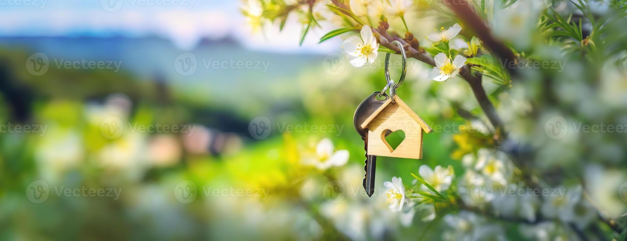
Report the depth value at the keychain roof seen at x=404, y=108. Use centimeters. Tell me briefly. 24.1 cm or so.
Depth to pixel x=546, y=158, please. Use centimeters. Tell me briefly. It's 32.7 cm away.
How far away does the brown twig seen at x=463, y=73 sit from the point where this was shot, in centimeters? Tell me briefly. About 24.0 cm from the camera.
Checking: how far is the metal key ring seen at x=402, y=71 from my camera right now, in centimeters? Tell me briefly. Maybe 24.2 cm.
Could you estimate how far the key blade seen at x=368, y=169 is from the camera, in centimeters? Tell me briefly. Its depth is about 25.8 cm.
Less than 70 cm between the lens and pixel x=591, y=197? Yes.
